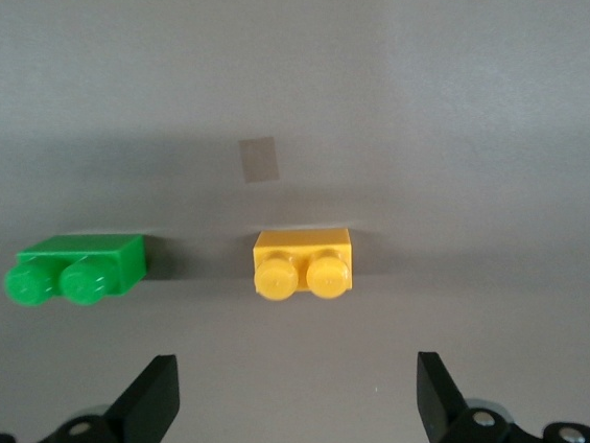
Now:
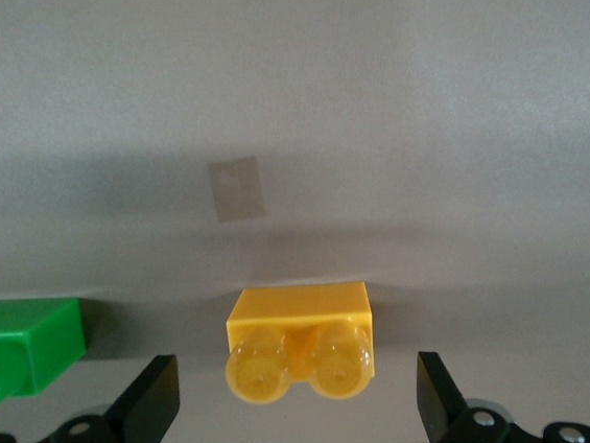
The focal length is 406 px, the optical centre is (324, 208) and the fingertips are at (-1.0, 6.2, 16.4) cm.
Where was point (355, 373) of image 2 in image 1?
[338, 282]
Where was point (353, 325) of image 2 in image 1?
[338, 252]
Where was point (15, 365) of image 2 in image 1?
[111, 272]
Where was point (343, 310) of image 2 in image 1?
[331, 244]
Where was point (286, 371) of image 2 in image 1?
[293, 279]
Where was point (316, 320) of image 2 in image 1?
[313, 249]
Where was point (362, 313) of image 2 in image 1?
[345, 245]
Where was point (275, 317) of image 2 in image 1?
[285, 246]
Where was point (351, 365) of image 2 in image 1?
[336, 275]
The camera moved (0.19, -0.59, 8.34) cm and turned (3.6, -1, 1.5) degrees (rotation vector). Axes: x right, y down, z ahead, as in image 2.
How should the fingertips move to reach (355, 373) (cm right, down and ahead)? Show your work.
Match in image 1: (338, 282)
Lens distortion: small
Without the rotation = (338, 282) rotated by (-3.6, 1, -1.5) degrees = (348, 308)
Parallax in y = 308 − 373 = -65 px
Pixels from centre = 308 − 208 = 100 px
Depth = (focal length × move down − pixels from centre × move ahead) ÷ parallax = (406 × (-0.59) − 100 × 8.34) ÷ (-65) = (-239.54 − 834) ÷ (-65) = -1073.54 ÷ (-65) = 16.5 cm
Right of the camera = (x − centre x) × depth ÷ focal length = (355 − 324) × 16.5 ÷ 406 = 1.3 cm
Down from the camera = (y − centre y) × depth ÷ focal length = (373 − 208) × 16.5 ÷ 406 = 6.7 cm
From the fingertips = (right, down, depth) − fingertips = (1.3, 6.7, 16.5) − (-1.0, 6.2, 16.4) = (2.3, 0.5, 0.1) cm
If I closed now, would that point be between the fingertips? maybe
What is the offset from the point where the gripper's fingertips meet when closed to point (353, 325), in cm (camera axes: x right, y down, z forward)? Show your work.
Match in image 1: (338, 252)
Lens distortion: small
Without the rotation = (338, 252) rotated by (-3.6, 1, -1.5) degrees = (347, 278)
Parallax in y = 278 − 325 = -47 px
Pixels from centre = 278 − 208 = 70 px
Depth = (focal length × move down − pixels from centre × move ahead) ÷ parallax = (406 × (-0.59) − 70 × 8.34) ÷ (-47) = (-239.54 − 583.8) ÷ (-47) = -823.34 ÷ (-47) = 17.5 cm
Right of the camera = (x − centre x) × depth ÷ focal length = (353 − 324) × 17.5 ÷ 406 = 1.2 cm
Down from the camera = (y − centre y) × depth ÷ focal length = (325 − 208) × 17.5 ÷ 406 = 5.0 cm
From the fingertips = (right, down, depth) − fingertips = (1.2, 5.0, 17.5) − (-1.0, 6.2, 16.4) = (2.2, -1.2, 1.1) cm
If I closed now, would that point be between the fingertips? maybe
